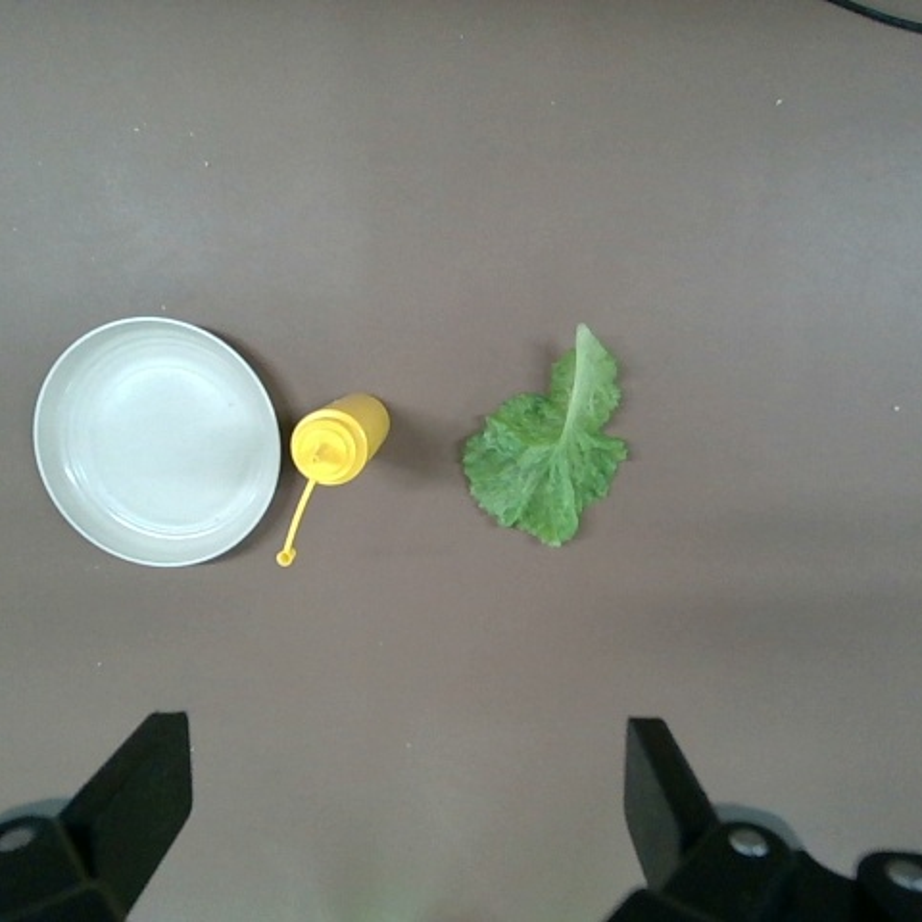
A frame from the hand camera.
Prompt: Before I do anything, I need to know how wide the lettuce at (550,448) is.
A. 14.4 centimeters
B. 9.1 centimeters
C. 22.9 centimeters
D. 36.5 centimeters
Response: A. 14.4 centimeters

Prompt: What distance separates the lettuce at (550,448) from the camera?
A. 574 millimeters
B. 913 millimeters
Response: A. 574 millimeters

